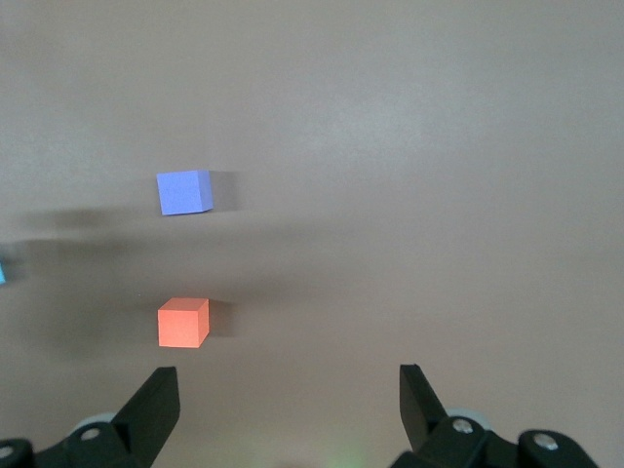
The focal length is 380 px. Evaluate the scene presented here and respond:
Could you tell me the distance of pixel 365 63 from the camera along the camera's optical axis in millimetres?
562

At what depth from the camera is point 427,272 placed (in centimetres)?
61.4

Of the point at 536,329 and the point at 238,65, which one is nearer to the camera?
the point at 238,65

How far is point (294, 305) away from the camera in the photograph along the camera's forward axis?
62.7cm

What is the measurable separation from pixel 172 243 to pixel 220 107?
229 millimetres

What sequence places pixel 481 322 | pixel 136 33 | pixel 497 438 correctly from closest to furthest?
pixel 497 438, pixel 136 33, pixel 481 322

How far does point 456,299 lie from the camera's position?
0.62 m

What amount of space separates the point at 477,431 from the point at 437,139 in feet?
1.76

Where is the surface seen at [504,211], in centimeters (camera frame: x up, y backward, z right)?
(3.9, -59.6, 30.2)

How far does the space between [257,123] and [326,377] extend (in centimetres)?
43.6

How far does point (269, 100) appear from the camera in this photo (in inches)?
22.54

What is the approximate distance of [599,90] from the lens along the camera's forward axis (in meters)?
0.56

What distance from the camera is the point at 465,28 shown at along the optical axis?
55.1 cm

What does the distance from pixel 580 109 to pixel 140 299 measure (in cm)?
75.9

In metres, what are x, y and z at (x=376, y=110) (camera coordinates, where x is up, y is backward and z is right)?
(0.190, -0.573, 0.095)

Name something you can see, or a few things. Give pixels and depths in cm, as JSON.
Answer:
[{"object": "purple block", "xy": [184, 192], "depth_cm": 53.6}, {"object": "orange block", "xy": [182, 323], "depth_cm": 57.4}]

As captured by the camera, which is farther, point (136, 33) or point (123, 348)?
point (123, 348)

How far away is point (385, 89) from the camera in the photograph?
0.57m
